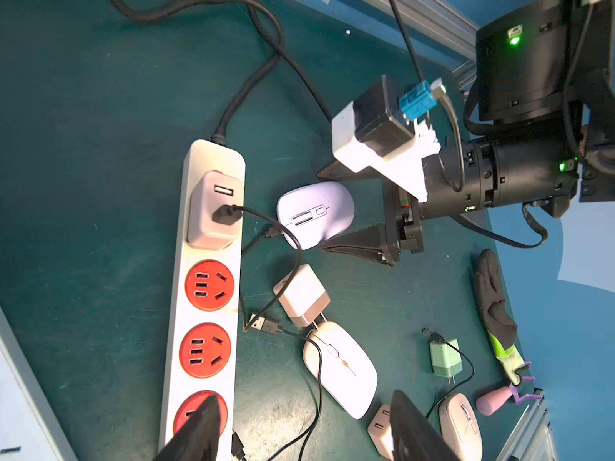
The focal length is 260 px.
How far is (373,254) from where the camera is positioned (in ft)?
0.764

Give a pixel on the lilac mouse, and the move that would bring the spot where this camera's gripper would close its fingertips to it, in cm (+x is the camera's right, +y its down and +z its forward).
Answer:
[314, 213], offset (0.8, -7.2, 17.3)

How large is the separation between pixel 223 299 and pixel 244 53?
0.243 meters

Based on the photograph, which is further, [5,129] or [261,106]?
[261,106]

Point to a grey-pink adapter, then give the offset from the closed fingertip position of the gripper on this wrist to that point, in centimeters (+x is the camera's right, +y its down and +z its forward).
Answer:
(212,212), offset (-5.9, -6.7, 7.0)

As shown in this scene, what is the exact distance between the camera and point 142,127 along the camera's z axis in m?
0.215

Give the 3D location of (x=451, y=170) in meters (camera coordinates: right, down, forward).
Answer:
(0.115, -0.044, 0.212)

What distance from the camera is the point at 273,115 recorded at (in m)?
0.292

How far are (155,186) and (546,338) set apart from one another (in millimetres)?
795

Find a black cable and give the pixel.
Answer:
(295,239)

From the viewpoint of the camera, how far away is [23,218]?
165mm

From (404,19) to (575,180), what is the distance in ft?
0.956

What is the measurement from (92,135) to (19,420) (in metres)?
0.173

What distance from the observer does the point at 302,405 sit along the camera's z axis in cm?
24.7

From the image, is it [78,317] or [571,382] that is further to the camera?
[571,382]

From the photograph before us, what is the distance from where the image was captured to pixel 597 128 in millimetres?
171

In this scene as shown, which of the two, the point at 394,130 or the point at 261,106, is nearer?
the point at 394,130

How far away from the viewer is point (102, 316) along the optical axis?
0.176 m

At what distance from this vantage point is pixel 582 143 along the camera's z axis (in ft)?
0.595

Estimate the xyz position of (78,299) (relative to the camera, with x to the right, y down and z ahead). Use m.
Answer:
(-0.156, 0.044, 0.171)
